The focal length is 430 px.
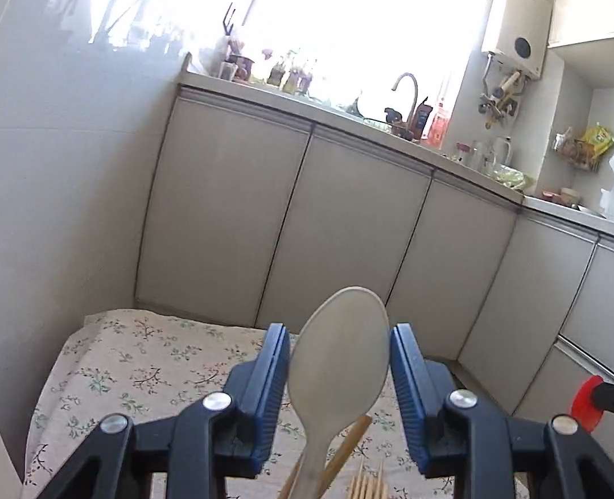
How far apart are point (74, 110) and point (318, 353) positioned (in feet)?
1.558

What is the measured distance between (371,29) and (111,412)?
5.696ft

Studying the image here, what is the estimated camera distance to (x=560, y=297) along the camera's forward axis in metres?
0.830

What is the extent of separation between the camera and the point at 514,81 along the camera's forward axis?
137.7cm

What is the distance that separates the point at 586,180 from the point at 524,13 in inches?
35.50

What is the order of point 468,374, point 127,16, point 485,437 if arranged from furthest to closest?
point 468,374 > point 127,16 > point 485,437

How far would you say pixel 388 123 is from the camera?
1.316 m

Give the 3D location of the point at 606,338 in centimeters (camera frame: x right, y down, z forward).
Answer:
(76.4, 23.7, 63.7)

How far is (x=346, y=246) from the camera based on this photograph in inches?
40.13

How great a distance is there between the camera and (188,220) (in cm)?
93.0

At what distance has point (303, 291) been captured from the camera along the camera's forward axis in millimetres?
1040

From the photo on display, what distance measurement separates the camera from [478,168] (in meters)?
1.440

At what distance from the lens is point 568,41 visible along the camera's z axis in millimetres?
1015

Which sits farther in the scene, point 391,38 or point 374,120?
point 391,38

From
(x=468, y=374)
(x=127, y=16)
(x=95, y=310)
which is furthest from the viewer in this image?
(x=468, y=374)

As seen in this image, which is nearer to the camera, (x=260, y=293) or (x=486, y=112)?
(x=260, y=293)

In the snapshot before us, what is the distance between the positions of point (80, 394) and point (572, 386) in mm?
1068

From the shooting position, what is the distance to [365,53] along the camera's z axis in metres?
1.451

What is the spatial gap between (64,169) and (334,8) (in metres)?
1.485

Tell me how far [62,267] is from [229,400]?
21.63 inches

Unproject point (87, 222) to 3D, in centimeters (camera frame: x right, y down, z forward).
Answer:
(-39.3, -4.6, 53.8)

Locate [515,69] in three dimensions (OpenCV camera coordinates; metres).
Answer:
(1.027, -0.911, 1.358)

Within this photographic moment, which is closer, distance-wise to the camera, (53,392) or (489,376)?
(53,392)
